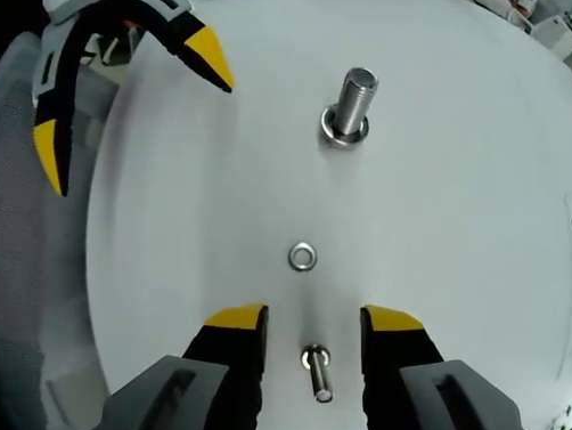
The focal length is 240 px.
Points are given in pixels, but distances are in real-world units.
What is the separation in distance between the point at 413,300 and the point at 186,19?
10.18 inches

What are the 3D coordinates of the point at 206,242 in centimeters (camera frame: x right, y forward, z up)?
(-5.7, 16.7, -2.0)

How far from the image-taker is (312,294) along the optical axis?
15.9cm

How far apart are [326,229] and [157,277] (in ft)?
0.435

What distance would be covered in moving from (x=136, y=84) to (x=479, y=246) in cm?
37.7

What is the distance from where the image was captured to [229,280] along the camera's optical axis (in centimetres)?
16.2

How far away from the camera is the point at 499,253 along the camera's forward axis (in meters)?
0.157

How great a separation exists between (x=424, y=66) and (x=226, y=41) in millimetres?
219

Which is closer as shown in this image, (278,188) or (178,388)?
(178,388)

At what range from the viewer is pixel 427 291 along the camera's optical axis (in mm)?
155

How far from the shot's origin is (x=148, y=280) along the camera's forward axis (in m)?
0.163

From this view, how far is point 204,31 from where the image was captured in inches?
4.76

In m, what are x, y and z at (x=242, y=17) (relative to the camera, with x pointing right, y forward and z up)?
(-0.058, 0.215, 0.233)

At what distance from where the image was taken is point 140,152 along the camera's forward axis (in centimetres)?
18.4

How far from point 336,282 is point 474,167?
0.168 meters

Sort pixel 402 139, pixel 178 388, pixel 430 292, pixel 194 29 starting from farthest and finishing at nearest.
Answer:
pixel 402 139, pixel 430 292, pixel 194 29, pixel 178 388

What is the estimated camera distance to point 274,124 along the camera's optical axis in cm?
18.3

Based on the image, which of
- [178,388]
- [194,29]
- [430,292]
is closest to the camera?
[178,388]

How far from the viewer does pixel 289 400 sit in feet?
0.470

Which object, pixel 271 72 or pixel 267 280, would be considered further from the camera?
pixel 271 72

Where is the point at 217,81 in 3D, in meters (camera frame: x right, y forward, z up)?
(-0.047, 0.138, 0.087)

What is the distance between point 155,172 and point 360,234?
16.9 cm

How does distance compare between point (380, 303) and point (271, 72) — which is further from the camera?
point (271, 72)
